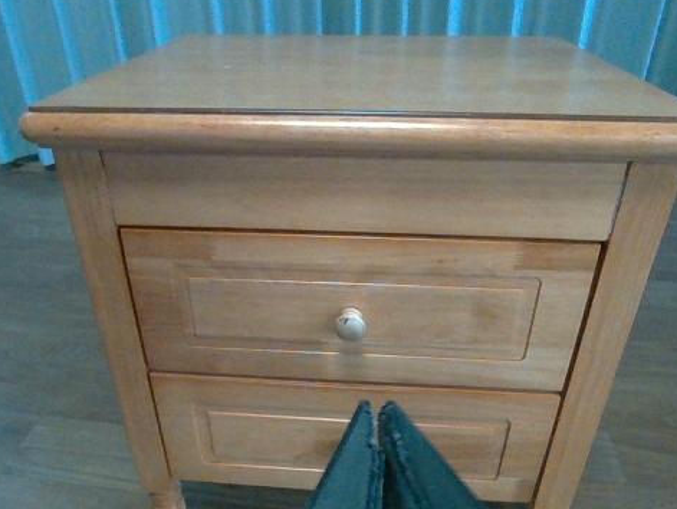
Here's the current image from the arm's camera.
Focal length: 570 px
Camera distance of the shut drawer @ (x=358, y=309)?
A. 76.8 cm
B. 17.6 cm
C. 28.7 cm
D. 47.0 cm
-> D. 47.0 cm
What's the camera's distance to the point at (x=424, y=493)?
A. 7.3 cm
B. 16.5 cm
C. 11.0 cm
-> A. 7.3 cm
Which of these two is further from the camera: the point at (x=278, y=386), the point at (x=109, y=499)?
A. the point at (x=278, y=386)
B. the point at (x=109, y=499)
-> B. the point at (x=109, y=499)
